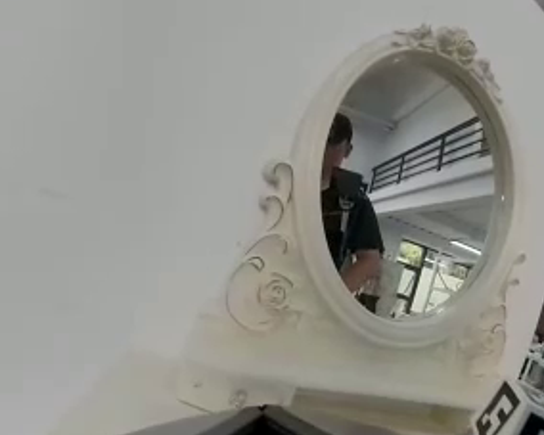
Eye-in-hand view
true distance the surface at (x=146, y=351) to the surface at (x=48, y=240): 0.304 meters
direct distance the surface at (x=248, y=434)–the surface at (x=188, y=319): 0.478 meters
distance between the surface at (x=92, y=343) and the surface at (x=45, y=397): 0.207 meters
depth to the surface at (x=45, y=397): 0.464 meters
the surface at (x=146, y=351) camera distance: 0.503 meters
